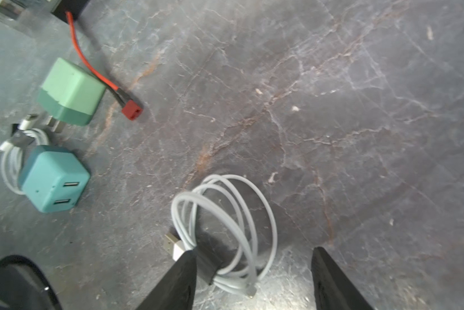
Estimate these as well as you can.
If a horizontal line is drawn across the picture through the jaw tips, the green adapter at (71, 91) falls above it.
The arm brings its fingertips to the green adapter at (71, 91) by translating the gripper 16 cm left, 6 cm up and 11 cm forward.
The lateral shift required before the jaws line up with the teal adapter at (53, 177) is 17 cm left.
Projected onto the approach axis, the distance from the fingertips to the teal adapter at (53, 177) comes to 7 cm.
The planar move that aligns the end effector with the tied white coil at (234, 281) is 1 cm left and 4 cm down.
